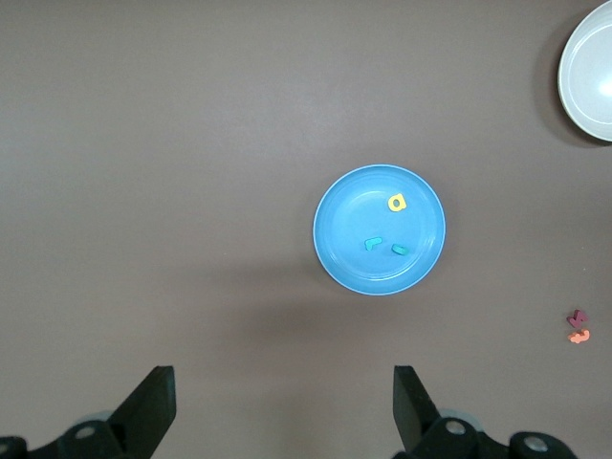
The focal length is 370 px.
### Along the viewing direction, how far away is the beige-white plate at (x=593, y=76)?
53.8 centimeters

### Depth reading at the blue plate at (x=344, y=229)?
56.7 centimeters

### What depth would a depth sensor at the camera report for the spot at (x=409, y=281)?
56.7 centimeters

### How far does the beige-white plate at (x=593, y=76) sit from the blue plate at (x=344, y=229)?
42.6 centimeters

### What's the as-the-crow-flies distance from the spot at (x=193, y=106) to the spot at (x=557, y=55)?
54.0 centimeters

### Please estimate how far the spot at (x=409, y=281) lies from the spot at (x=326, y=158).
22.7 centimeters

